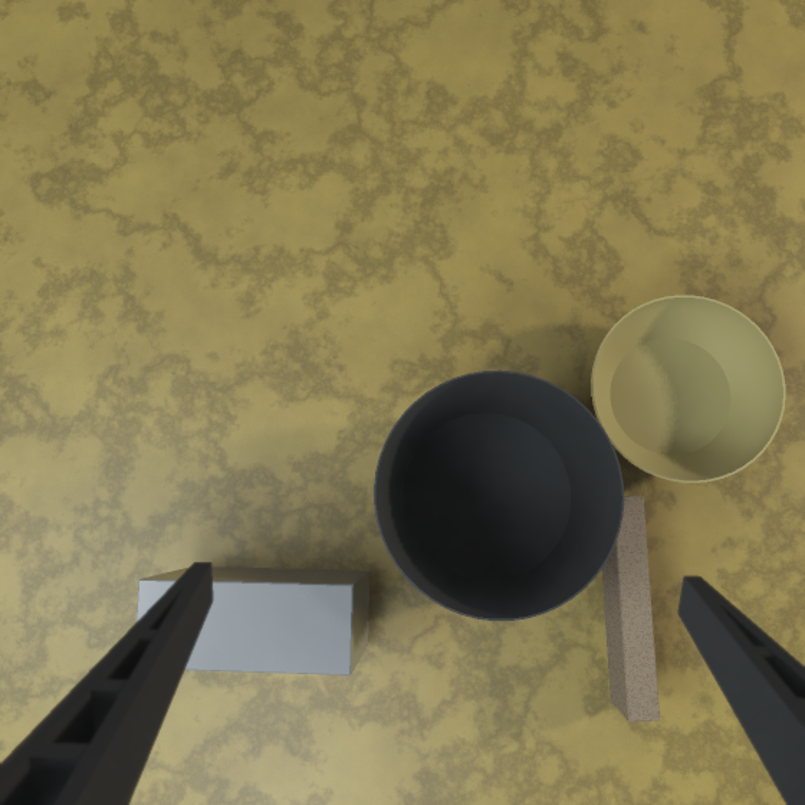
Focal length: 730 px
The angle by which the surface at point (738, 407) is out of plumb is 39°.
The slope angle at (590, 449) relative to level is 86°.
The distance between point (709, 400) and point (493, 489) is 17 cm.
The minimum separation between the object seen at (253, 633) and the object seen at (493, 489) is 3 cm.
